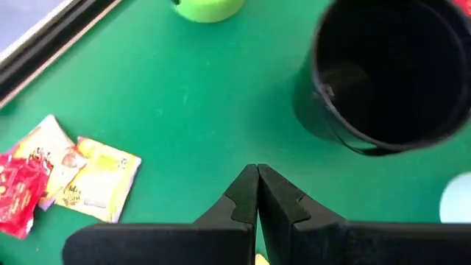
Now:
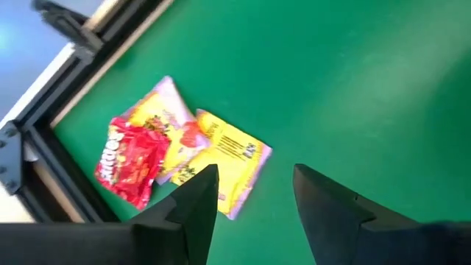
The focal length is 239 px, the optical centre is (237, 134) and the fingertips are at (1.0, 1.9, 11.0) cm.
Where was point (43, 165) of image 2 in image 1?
out of view
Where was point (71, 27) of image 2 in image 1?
out of view
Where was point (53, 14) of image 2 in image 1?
out of view
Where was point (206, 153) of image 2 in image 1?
[85, 171]
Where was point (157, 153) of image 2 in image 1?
[41, 179]
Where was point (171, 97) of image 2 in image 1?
[53, 130]
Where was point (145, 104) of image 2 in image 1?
[28, 139]
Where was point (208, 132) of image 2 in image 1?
[87, 154]
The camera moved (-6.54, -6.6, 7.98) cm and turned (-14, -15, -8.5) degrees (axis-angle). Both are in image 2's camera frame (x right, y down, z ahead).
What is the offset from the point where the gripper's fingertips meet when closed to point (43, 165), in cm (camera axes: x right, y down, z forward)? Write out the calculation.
In image 1: out of view, so can't triangulate
Depth ~ 25.2 cm
Right of the camera ~ -20.7 cm
Down from the camera ~ 3.3 cm
Offset = (right, down, depth) - fingertips = (-20.7, 3.3, 25.2) - (1.0, 1.9, 11.0) = (-21.7, 1.4, 14.2) cm
Is that point where the fingertips would close? no
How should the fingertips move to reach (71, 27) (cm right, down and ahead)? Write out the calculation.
In image 1: out of view, so can't triangulate
Depth ~ 21.3 cm
Right of the camera = (x - centre x) * depth / focal length = (71 - 237) * 21.3 / 239 = -14.8 cm
Down from the camera = (y - centre y) * depth / focal length = (27 - 134) * 21.3 / 239 = -9.5 cm
Offset = (right, down, depth) - fingertips = (-14.8, -9.5, 21.3) - (1.0, 1.9, 11.0) = (-15.8, -11.4, 10.3) cm
Is that point where the fingertips would close? no
